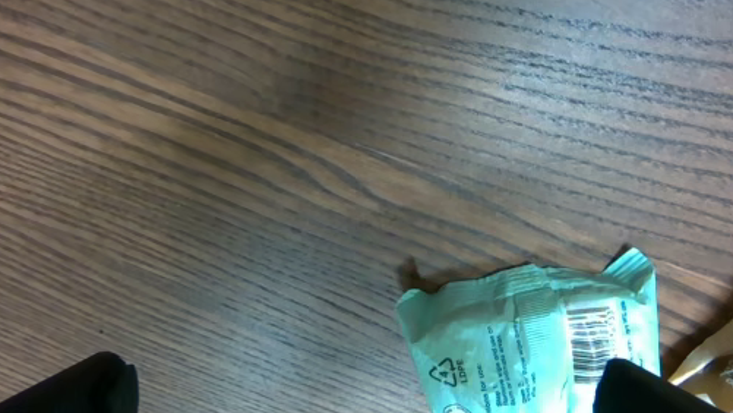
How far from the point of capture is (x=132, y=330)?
18.5 cm

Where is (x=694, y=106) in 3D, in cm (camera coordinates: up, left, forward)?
(3.0, -9.8, 14.4)

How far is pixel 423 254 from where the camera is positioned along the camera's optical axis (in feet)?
0.54

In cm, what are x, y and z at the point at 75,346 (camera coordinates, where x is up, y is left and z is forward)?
(-5.7, 11.9, 19.0)

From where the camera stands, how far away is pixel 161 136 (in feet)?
0.53

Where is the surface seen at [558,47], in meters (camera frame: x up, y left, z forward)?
(0.047, -0.057, 0.143)

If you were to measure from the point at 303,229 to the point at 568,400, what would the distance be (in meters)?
0.10

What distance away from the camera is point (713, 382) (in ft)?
0.49

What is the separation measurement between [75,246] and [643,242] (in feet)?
0.66

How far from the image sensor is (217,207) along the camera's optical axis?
6.59 inches

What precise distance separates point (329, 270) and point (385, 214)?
0.095 feet

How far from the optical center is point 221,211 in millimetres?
167

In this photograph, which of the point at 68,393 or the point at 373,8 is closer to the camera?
the point at 68,393

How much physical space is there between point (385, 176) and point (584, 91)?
0.07 meters

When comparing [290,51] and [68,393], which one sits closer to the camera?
[68,393]

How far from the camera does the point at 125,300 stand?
0.18 metres

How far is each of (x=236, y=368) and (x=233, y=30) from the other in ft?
0.41

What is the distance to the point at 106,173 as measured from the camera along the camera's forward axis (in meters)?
0.17

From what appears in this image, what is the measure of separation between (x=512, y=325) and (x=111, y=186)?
0.15 m

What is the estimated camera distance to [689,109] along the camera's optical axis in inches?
5.67
